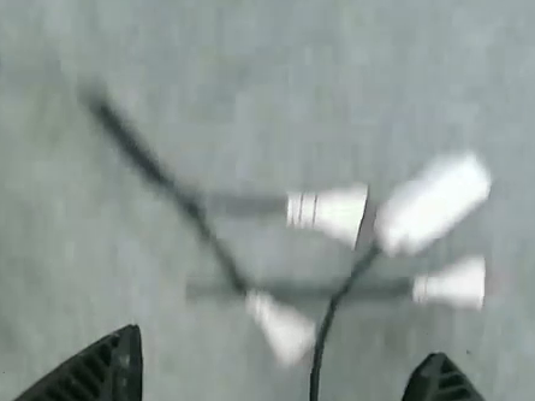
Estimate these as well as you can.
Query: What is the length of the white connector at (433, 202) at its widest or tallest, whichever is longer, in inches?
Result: 2.8 inches
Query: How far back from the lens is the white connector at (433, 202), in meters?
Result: 0.293 meters
